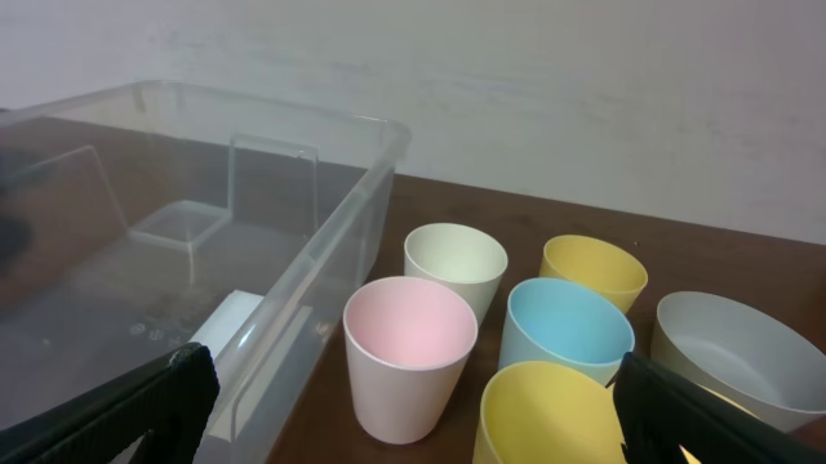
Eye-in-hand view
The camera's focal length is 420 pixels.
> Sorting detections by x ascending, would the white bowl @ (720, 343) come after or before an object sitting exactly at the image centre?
After
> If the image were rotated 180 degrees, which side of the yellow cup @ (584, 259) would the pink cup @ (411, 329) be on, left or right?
Right
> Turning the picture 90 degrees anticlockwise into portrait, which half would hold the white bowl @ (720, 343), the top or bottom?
Top
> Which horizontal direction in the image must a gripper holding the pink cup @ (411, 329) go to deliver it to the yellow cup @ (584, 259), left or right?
Right
